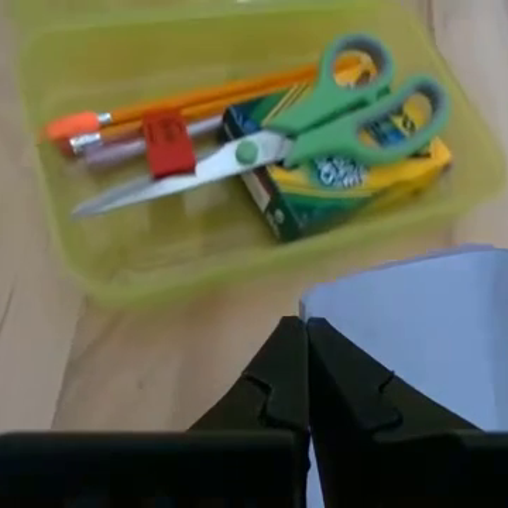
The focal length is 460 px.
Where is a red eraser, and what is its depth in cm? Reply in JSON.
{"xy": [167, 144], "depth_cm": 20.6}
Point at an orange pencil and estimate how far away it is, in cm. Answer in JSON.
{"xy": [170, 105], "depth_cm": 23.5}
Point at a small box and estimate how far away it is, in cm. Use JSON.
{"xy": [360, 172], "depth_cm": 22.2}
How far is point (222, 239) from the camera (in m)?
0.221
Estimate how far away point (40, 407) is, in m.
0.176
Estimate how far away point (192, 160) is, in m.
0.201
